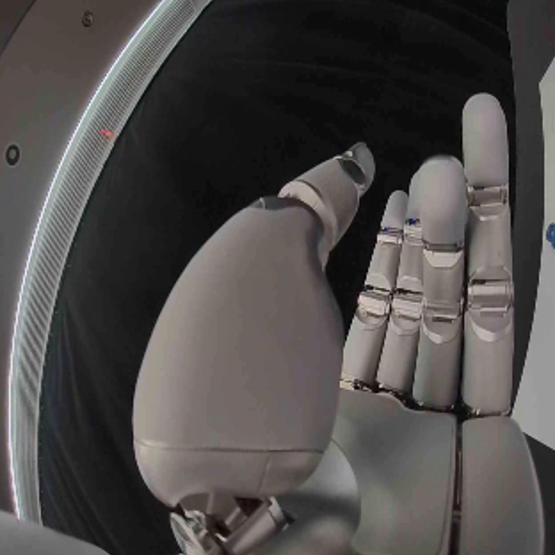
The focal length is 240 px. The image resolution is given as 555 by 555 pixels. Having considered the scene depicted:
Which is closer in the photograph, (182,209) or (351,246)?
(351,246)

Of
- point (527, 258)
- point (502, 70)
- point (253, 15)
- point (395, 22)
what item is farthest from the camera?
point (253, 15)

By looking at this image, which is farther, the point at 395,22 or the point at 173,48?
the point at 173,48

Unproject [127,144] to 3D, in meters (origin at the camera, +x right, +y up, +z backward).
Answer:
(-0.744, 0.477, -0.997)

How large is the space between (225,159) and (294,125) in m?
0.235

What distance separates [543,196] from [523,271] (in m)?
0.088

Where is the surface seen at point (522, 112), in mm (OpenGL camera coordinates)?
(435, 238, -245)

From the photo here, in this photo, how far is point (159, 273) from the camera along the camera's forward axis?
74.7 cm

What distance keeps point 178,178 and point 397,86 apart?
75.5 cm

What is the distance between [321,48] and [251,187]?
1.610 feet

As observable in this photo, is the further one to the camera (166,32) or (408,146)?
(166,32)

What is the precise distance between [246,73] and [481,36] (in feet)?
3.006

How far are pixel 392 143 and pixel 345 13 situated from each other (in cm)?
58.0

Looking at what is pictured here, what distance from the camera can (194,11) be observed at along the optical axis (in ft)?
3.594

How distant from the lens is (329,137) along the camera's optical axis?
0.611 meters

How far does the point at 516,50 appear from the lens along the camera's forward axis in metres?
0.250

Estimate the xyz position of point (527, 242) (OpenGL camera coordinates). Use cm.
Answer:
(33.4, 3.0, -21.0)

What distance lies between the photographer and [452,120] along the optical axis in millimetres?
488

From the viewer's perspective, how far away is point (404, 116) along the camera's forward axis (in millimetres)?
542

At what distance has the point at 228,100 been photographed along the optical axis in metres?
0.790

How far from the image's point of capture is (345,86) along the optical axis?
62.7cm

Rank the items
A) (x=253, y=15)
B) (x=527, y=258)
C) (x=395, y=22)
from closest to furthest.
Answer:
(x=527, y=258)
(x=395, y=22)
(x=253, y=15)

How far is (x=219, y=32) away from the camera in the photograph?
95.0 centimetres
